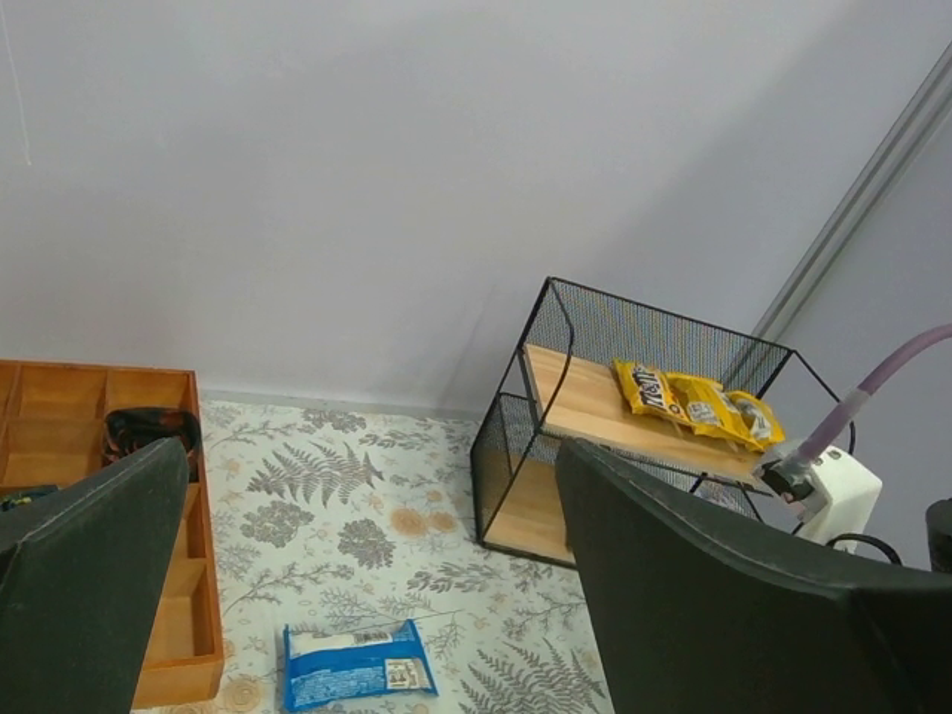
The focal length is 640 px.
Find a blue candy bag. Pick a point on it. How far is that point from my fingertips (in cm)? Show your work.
Where the fingertips would meet: pixel (374, 445), depth ~ 14.9 cm
Blue candy bag: pixel (365, 662), depth ~ 49.9 cm
Ahead = object depth - fingertip depth = 49.9 - 14.9 = 35.0 cm
Right of the fingertips ~ -1.3 cm
Down from the fingertips ~ 21.5 cm
Total distance = sqrt(ahead**2 + right**2 + down**2) = sqrt(35.0**2 + (-1.3)**2 + 21.5**2) = 41.1 cm
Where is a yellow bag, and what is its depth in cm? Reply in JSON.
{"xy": [763, 427], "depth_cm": 64.0}
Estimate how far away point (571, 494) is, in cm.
13.9
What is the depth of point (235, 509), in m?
0.622
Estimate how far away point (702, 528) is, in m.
0.089
